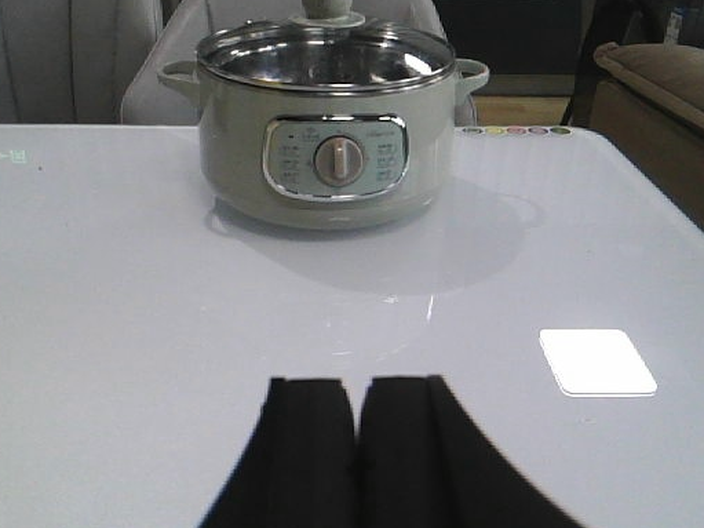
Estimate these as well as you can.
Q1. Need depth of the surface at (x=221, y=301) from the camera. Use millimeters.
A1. 526 millimeters

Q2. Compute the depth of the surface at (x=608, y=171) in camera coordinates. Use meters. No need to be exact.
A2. 0.77 meters

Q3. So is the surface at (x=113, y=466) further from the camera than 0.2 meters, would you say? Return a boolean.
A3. true

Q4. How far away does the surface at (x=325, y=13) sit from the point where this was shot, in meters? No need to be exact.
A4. 0.60 meters

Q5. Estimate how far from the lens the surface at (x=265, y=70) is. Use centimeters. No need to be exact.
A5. 57 centimeters

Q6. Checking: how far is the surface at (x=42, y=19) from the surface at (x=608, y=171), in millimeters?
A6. 1195 millimeters

